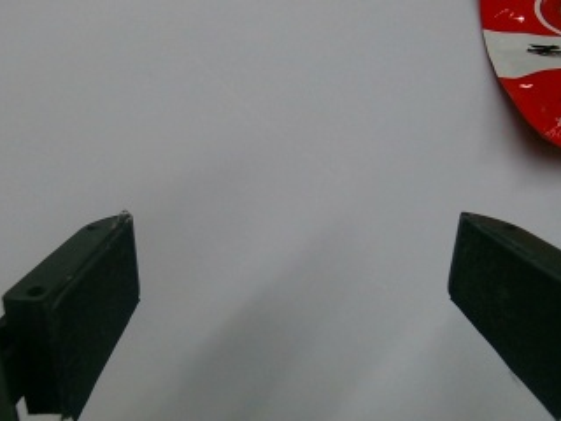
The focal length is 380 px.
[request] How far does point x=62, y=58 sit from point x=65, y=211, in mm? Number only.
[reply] 135
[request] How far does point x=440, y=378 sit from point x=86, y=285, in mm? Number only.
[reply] 125
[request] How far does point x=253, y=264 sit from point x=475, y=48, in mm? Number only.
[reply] 206
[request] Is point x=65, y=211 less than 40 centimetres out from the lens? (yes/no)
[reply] Yes
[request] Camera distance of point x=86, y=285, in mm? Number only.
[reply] 69
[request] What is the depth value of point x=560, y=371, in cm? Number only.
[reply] 7.0
